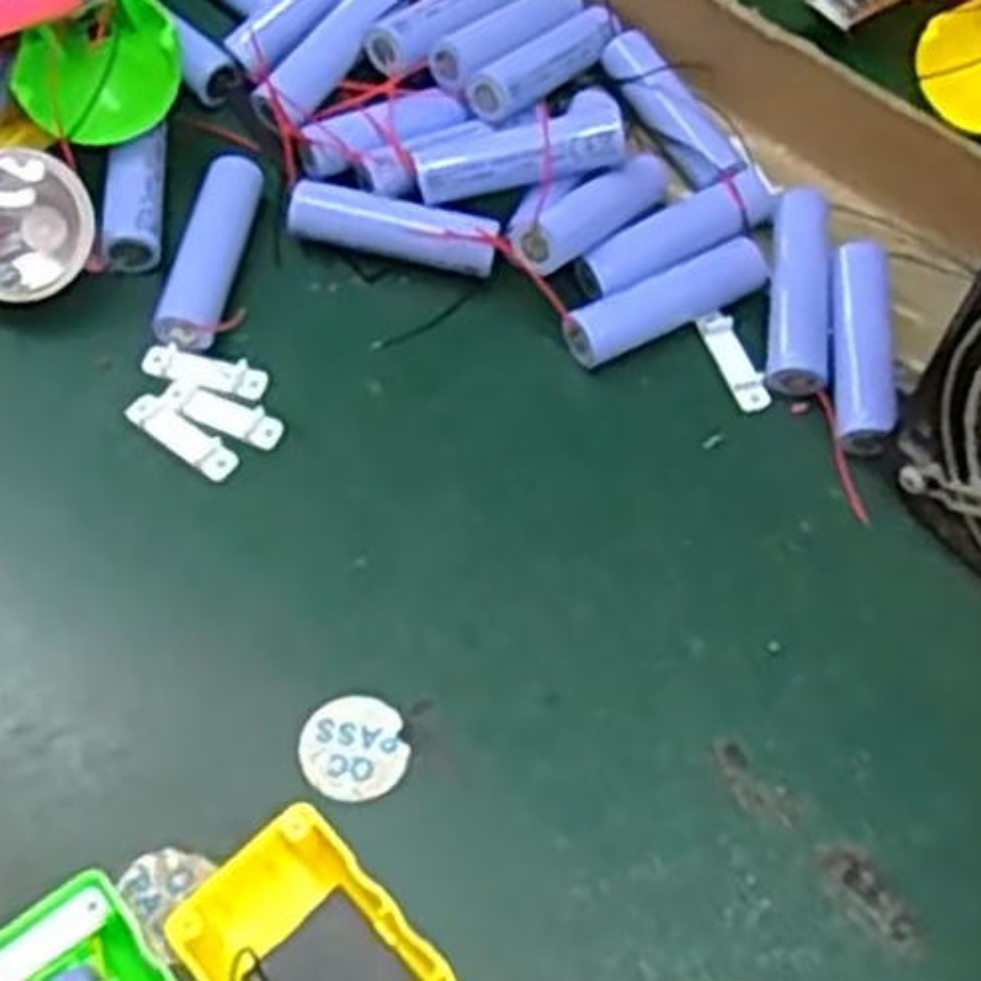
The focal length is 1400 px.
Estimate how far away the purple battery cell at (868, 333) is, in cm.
42.4
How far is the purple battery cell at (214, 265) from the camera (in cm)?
43.9
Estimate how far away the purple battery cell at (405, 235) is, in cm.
44.0
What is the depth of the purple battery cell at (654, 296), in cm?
43.2
